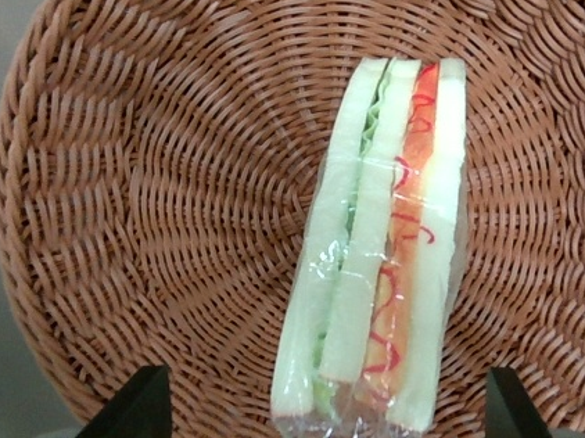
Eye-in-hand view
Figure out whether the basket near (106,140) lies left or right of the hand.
left
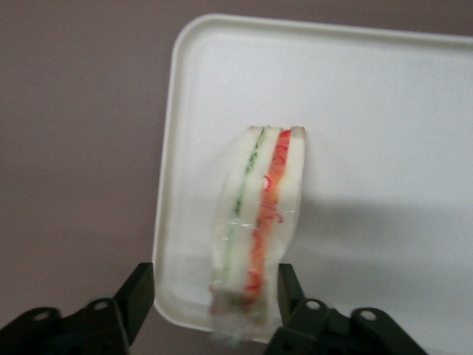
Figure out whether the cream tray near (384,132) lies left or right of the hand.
right
